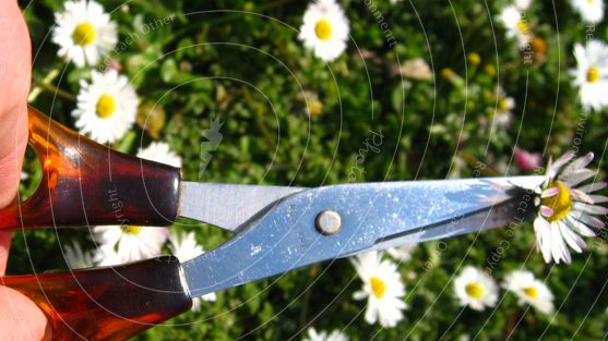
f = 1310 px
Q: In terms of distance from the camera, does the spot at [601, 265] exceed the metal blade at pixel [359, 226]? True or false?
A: true
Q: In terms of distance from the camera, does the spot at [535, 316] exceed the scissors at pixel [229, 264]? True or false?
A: true
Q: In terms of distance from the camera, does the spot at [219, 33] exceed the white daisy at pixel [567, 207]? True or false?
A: true
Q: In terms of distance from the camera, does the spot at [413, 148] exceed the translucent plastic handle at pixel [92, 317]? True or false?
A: true
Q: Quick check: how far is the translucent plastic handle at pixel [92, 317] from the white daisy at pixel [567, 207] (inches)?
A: roughly 4.2 inches
